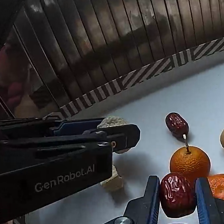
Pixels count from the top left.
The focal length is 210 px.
Q1. In this picture, how far from the camera is point [79, 91] (metres)? Roughly is fine.
A1. 0.33

Q2. Depth to point [163, 120], please. [metres] Roughly is fine.
A2. 0.22

Q3. I'm trying to figure out if the red date at [177, 195] or point [125, 126] is closer to the camera. Which?
A3. red date at [177, 195]

Q4. What's the depth of point [47, 189] in this frame (metres)? Roughly is fine.
A4. 0.08

Q5. For this image, determine the depth of point [166, 139]. [metres] Roughly is fine.
A5. 0.19

